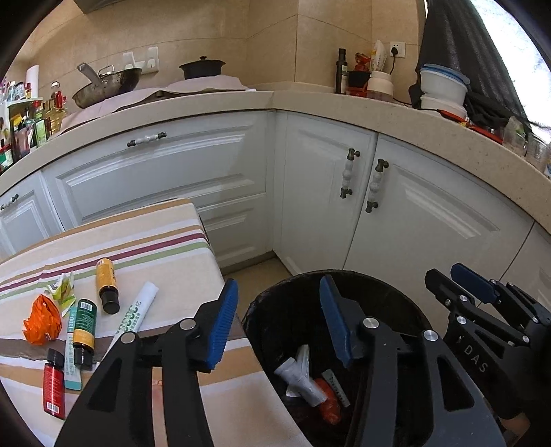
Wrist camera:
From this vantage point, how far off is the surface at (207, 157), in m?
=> The surface at (207, 157) sits about 0.616 meters away.
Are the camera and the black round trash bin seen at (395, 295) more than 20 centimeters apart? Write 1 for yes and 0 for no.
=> 1
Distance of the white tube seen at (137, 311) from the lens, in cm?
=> 15.0 centimeters from the camera.
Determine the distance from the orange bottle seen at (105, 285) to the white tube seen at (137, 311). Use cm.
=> About 5.0 centimeters.
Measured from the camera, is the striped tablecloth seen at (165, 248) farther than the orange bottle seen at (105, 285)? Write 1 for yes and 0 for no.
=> 1
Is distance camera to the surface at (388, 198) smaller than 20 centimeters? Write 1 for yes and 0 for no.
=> 0
